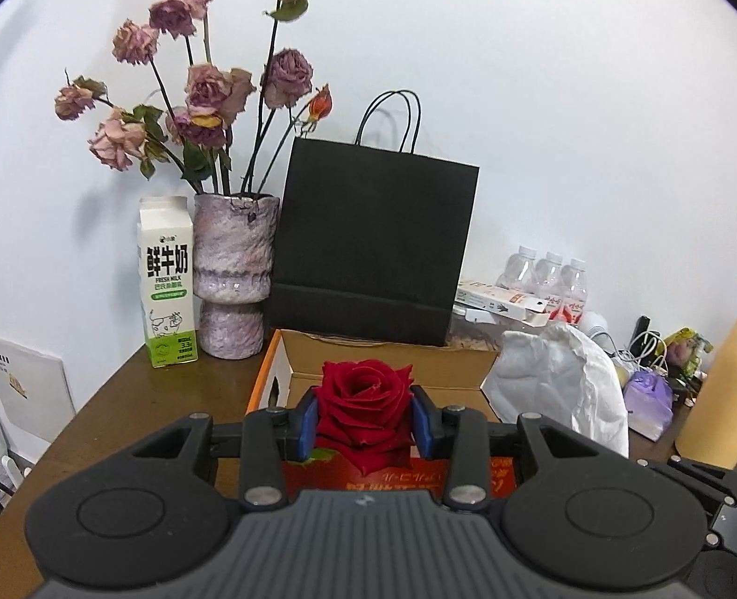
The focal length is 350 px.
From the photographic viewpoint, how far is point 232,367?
46.5cm

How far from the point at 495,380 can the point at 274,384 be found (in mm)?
248

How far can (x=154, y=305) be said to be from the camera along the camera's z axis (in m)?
0.40

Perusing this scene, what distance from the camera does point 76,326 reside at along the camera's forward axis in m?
0.56

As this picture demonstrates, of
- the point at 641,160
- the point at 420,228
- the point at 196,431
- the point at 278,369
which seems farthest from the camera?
the point at 641,160

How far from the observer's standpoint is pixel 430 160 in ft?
1.38

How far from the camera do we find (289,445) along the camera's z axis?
0.10m

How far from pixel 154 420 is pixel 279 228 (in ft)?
0.94

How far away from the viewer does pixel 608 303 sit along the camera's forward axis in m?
0.63

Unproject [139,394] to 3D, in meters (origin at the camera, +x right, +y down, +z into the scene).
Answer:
(-0.286, 0.117, 0.356)

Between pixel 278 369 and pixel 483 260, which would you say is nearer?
pixel 278 369

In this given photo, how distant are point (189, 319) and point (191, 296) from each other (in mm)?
34

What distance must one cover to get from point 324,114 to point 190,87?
0.15 m

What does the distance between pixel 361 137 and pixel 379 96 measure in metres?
0.07

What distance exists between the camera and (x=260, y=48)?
17.52 inches

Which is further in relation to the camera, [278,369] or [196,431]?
[278,369]

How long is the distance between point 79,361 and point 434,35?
0.98 metres

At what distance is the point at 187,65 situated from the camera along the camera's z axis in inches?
17.23

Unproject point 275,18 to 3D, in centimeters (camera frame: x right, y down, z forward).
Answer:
(-8.5, -26.1, 23.6)

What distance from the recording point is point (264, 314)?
512mm

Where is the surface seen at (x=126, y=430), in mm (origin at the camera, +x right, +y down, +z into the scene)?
(-264, 141, 293)

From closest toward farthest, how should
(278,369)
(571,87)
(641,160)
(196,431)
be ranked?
(196,431) → (278,369) → (571,87) → (641,160)

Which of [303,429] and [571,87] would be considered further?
[571,87]
